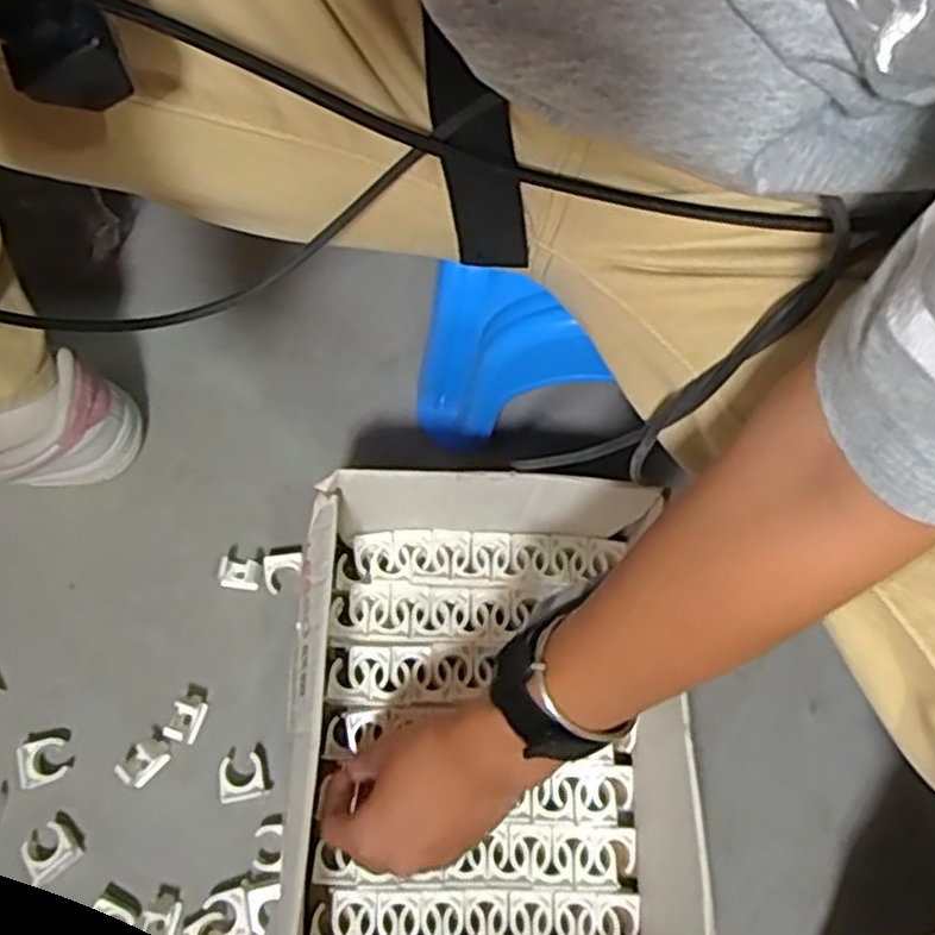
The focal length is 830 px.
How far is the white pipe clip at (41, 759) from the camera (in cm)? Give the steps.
Edge pixels: (16, 761), (73, 761)
Physical size: about 3.6 cm
Size in the image = 73 - 16 = 57 px
Distance from the camera = focal length * physical size / size in the image = 830 * 3.6 / 57 = 52.4 cm
